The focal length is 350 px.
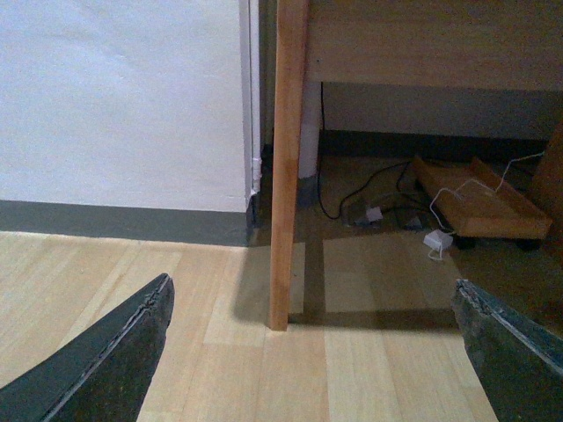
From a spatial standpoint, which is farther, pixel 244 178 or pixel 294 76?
pixel 244 178

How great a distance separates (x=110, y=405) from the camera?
0.237 ft

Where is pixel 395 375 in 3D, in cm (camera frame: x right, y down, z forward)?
(20.9, 29.2, 63.7)

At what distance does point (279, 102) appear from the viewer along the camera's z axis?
0.462m

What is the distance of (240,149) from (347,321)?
17.77 inches

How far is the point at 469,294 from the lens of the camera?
9.3cm

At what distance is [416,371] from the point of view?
2.121 ft

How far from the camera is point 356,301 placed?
80.8 cm

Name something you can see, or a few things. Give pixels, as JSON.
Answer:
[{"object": "white wall", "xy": [123, 97]}]

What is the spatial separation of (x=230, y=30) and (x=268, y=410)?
687 millimetres

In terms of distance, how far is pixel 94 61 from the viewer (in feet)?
2.287

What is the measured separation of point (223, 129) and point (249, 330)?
43.7 cm

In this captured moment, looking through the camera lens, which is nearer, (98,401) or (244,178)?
(98,401)

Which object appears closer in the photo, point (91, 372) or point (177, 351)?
point (91, 372)

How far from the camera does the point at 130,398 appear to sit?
8.0cm

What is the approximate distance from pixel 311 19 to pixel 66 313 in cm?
74.3

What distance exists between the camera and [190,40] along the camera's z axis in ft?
2.210

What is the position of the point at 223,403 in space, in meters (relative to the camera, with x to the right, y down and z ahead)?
(-0.096, 0.316, 0.585)
